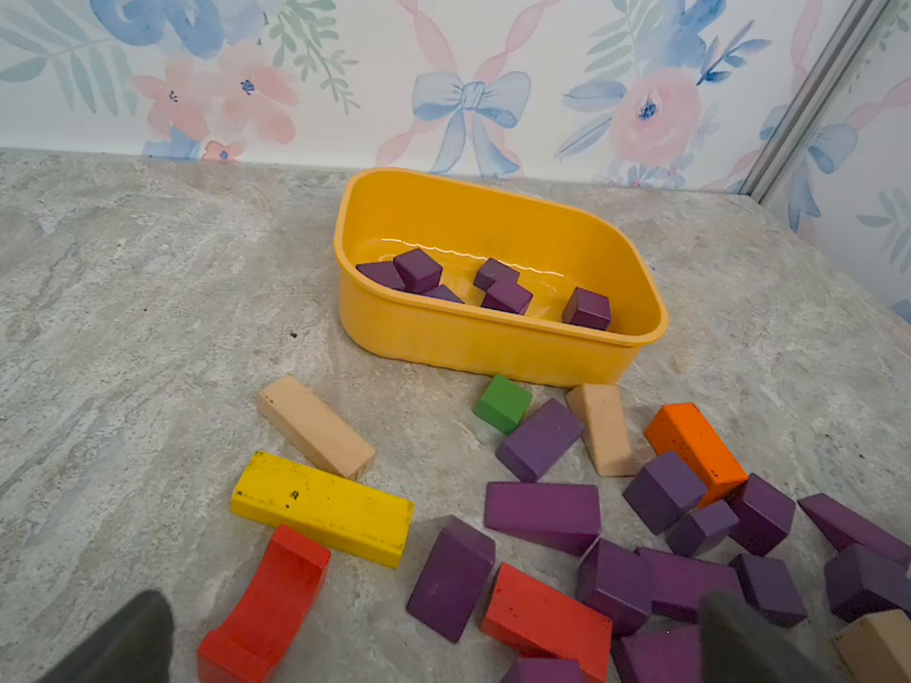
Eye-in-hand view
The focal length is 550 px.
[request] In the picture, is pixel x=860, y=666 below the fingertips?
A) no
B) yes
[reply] B)
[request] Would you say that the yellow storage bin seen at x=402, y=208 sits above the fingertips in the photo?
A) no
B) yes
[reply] B)
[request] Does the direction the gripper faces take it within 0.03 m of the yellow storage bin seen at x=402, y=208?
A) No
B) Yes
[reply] A)
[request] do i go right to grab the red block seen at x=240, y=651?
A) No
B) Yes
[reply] A)
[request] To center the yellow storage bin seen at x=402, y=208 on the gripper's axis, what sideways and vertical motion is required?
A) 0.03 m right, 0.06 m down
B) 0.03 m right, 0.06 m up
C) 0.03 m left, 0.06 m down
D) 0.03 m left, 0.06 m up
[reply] C)
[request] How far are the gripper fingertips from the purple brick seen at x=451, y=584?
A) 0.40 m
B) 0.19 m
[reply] B)
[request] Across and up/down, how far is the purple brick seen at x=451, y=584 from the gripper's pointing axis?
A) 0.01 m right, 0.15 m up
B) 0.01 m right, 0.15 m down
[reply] B)
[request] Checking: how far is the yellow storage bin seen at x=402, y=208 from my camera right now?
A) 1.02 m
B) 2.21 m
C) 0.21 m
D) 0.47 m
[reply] D)
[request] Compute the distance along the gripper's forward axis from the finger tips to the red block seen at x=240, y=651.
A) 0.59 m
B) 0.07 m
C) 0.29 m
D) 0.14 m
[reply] B)
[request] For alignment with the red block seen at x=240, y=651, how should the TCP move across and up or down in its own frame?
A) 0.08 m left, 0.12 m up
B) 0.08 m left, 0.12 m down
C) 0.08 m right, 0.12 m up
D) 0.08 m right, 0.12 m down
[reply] B)
